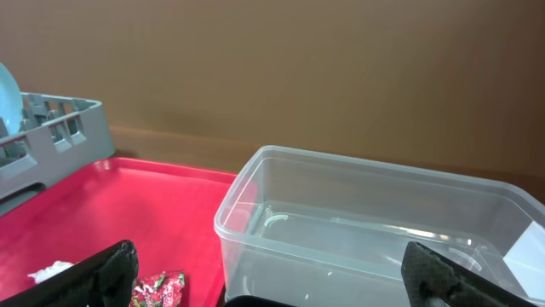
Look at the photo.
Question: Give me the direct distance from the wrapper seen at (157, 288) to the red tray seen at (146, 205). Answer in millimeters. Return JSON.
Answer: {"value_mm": 156}

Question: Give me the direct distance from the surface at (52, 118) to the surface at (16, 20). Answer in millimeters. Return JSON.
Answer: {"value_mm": 258}

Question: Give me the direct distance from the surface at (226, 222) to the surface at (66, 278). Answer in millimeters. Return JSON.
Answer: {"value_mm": 176}

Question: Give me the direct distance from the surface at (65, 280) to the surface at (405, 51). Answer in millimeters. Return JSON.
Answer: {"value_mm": 586}

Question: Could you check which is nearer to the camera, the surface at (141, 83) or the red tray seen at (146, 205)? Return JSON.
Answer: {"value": "red tray seen at (146, 205)"}

